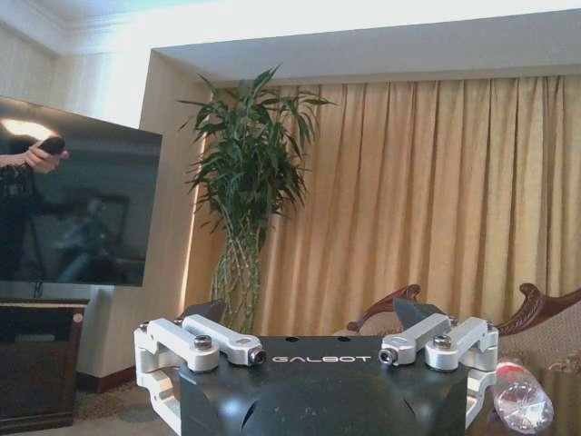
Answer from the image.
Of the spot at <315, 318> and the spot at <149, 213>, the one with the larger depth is the spot at <315, 318>.
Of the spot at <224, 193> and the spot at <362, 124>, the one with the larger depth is the spot at <362, 124>.
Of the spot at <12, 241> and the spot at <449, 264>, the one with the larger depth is the spot at <449, 264>.
